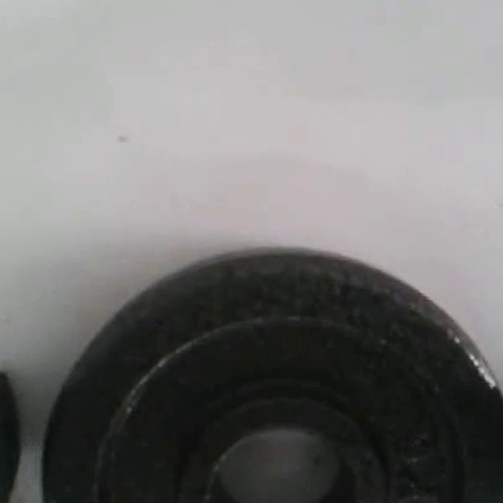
fingertips to the plate seen at (281, 443) under 20 millimeters?
A) Yes
B) No
Answer: A)
